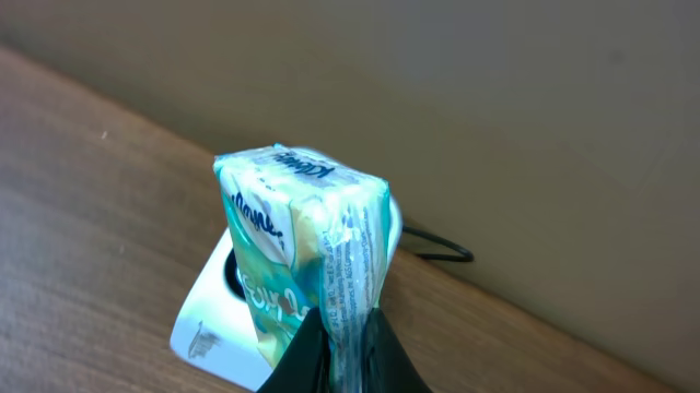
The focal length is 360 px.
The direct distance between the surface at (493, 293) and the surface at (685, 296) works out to 14.4 centimetres.
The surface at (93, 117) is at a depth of 26.7 centimetres.
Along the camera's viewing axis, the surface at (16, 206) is 21.3 centimetres out.
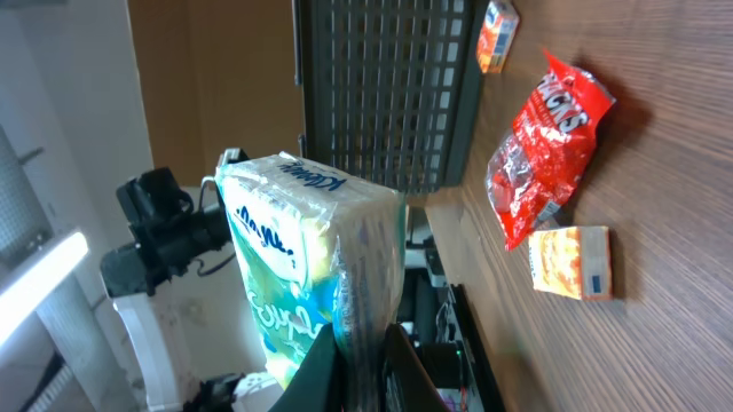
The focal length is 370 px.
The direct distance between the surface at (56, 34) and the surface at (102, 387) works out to 210.5 centimetres.
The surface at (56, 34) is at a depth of 203.2 centimetres.
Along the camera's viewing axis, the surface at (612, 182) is 26.7 centimetres out.
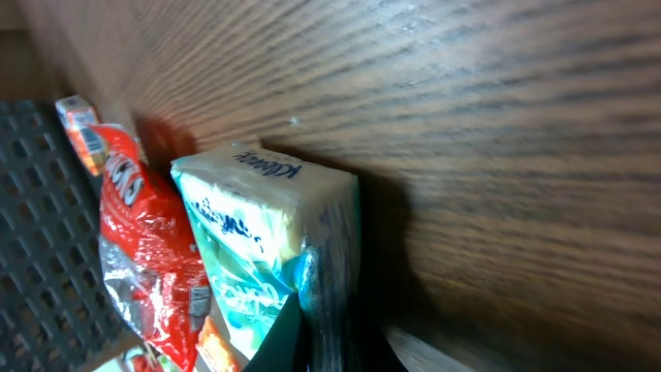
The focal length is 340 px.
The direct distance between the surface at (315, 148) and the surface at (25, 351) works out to 51.3 centimetres.
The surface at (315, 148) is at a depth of 8.8 centimetres.
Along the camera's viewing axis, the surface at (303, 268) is 7.5 centimetres out.
